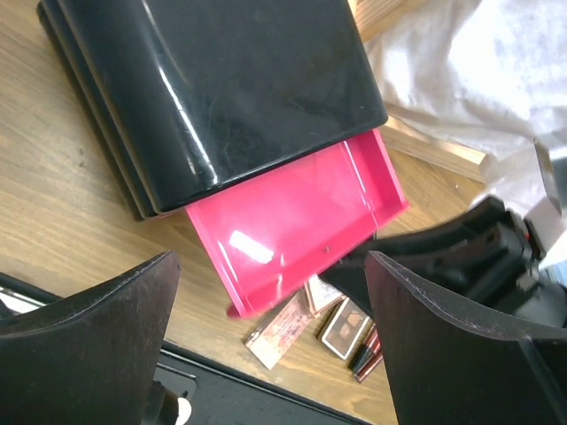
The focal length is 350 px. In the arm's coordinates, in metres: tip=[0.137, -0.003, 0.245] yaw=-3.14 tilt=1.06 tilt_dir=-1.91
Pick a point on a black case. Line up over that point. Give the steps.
Black case: at (207, 93)
Spot straight below the gripper: (210, 256)
Offset right in the picture ~ -0.013 m
Offset up in the picture ~ 0.092 m
Picture right, in the arm's axes = (cos(yaw), sin(yaw)) = (cos(-3.14), sin(-3.14)) = (-1.000, -0.002)
Picture up, in the arm's axes = (-sin(yaw), cos(yaw)) = (0.002, -1.000)
Move = offset right * picture right + offset up * picture up = -0.013 * (-1.000, -0.002) + 0.092 * (0.002, -1.000) = (0.013, -0.092) m
Goal = tip + move = (0.137, -0.003) + (0.013, -0.092) = (0.150, -0.095) m
Length of the move = sqrt(0.013**2 + (-0.092)**2) = 0.093 m
Lined up before moving (within 0.02 m)? 0.093 >= 0.02, so no
